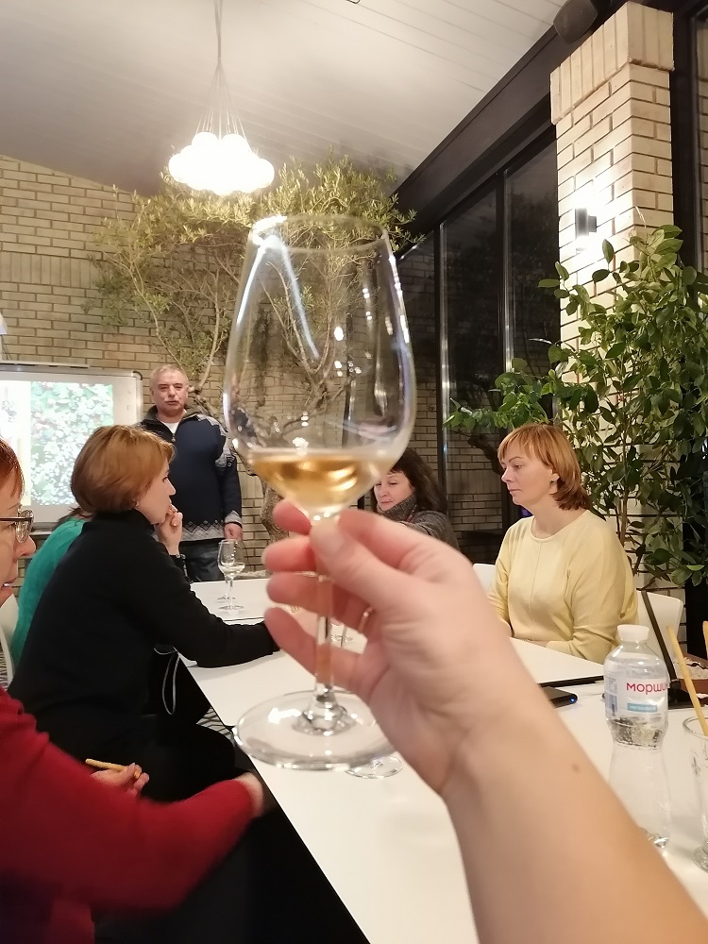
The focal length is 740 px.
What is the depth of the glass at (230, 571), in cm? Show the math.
Endpoints: (231, 539), (231, 612)
True size ≈ 23.2 cm
Apparent size = 612 - 539 = 73 px
Depth = focal length × true size / apparent size = 740 × 23.2 / 73 = 235.2 cm
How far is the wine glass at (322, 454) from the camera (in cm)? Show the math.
Endpoints: (318, 216), (318, 769)
True size ≈ 24.0 cm
Apparent size = 769 - 216 = 553 px
Depth = focal length × true size / apparent size = 740 × 24.0 / 553 = 32.1 cm
